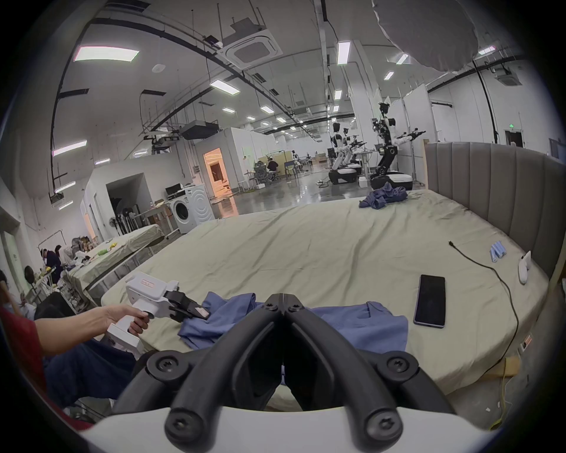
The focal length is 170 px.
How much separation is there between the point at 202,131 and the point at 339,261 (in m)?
8.020

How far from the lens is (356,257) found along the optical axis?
50.0cm

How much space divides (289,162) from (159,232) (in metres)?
6.234

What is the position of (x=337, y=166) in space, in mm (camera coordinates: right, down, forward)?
(1399, -1552, 3992)

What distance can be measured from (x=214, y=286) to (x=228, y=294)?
0.085m

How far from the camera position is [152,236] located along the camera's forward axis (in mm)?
1522

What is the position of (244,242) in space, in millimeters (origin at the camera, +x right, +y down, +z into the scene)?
(-193, 77, 819)

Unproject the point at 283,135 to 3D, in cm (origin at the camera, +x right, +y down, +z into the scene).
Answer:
(3.6, -436.0, 728.4)

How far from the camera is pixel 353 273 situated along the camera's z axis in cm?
43.5

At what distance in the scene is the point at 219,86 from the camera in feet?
10.737

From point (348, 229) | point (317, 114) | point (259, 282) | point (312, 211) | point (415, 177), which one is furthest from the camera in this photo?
point (317, 114)

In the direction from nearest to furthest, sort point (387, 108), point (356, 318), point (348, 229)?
point (356, 318), point (348, 229), point (387, 108)

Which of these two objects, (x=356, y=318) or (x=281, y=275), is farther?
(x=281, y=275)

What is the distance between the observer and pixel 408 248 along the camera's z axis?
0.455 metres

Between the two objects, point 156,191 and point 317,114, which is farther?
point 317,114

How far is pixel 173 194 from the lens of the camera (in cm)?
273.4

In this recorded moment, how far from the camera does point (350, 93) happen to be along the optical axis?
4523mm

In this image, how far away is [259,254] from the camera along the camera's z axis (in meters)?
0.667

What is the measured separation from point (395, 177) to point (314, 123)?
6.371m

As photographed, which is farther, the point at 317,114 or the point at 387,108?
the point at 317,114

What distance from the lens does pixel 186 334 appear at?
302 mm

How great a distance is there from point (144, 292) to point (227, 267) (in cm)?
35.9

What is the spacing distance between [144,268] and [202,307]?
0.761m
